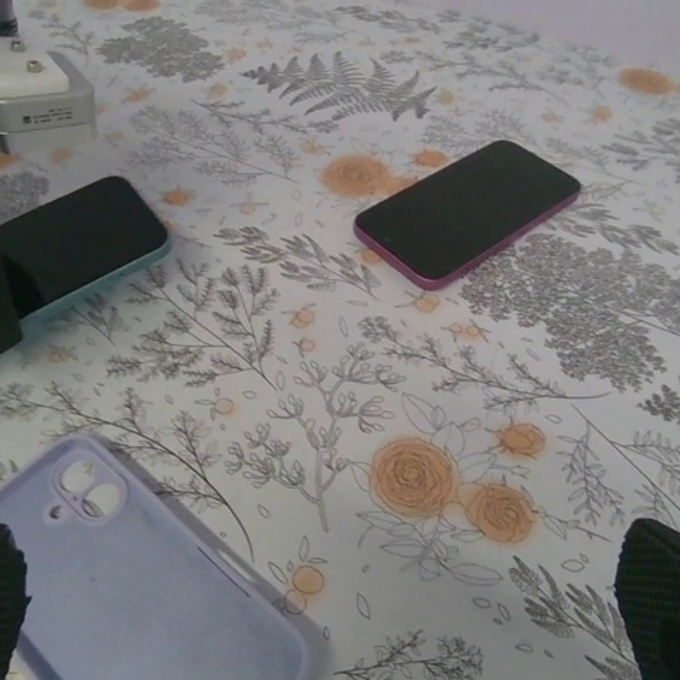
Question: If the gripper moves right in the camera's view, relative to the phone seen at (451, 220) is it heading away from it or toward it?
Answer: Toward it

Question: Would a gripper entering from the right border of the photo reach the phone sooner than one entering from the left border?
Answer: Yes

